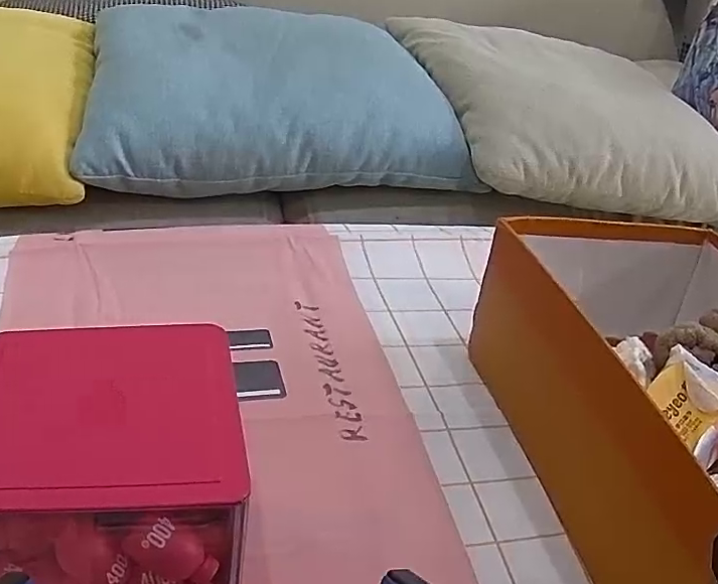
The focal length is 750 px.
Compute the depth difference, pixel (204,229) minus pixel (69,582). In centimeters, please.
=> 42.4
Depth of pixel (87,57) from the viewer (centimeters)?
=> 85.7
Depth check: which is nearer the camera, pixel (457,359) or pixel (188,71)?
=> pixel (457,359)
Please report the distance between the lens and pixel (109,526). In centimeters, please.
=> 27.8
